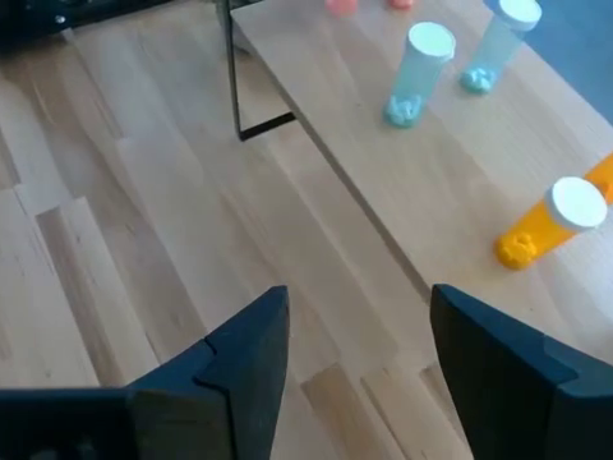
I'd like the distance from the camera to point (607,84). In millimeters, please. 1749 mm
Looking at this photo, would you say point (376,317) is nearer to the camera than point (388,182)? Nope
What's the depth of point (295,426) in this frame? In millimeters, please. 323 mm
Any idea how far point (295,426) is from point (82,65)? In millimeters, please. 432 mm
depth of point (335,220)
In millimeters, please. 403 mm
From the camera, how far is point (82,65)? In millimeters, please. 462 mm
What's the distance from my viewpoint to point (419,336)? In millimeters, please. 361 mm
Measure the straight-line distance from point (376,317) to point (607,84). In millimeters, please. 2011 mm
